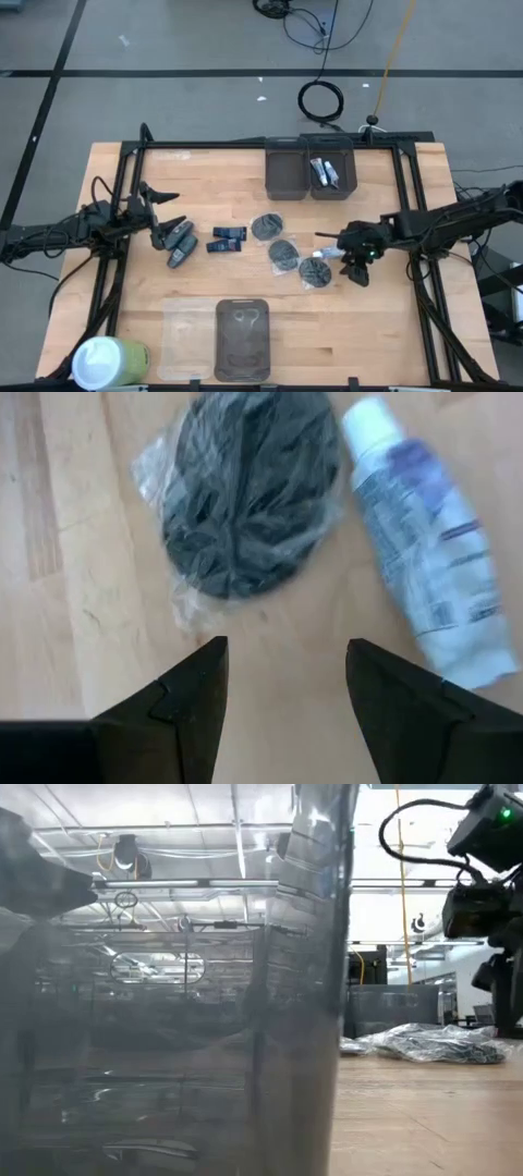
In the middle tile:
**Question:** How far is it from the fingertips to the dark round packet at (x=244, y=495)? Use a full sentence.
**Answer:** The gap from the gripper tips to the dark round packet at (x=244, y=495) is around 6.8 cm.

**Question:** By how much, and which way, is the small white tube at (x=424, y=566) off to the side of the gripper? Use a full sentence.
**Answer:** To be in line with the small white tube at (x=424, y=566), the fingertips should slide 4.5 cm right.

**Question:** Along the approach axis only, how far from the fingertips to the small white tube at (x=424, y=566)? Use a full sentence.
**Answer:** Moving straight along its axis, the tool tip reaches the level of the small white tube at (x=424, y=566) after 1.2 cm.

